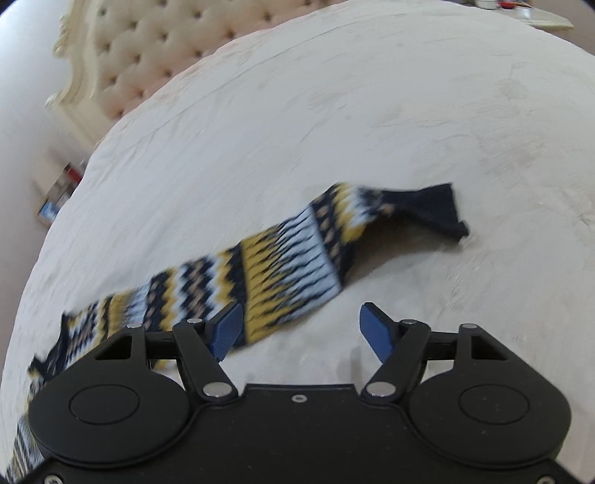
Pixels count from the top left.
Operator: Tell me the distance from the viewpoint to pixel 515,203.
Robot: About 7.0 inches.
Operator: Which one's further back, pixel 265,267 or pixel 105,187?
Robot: Pixel 105,187.
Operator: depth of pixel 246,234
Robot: About 11.7 inches.
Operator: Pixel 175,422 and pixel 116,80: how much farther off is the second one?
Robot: About 31.7 inches.
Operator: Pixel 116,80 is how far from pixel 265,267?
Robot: About 47.9 inches.
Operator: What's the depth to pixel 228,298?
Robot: About 10.1 inches.
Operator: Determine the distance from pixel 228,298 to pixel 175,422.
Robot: About 8.6 inches.
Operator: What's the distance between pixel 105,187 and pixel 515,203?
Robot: About 35.8 inches.
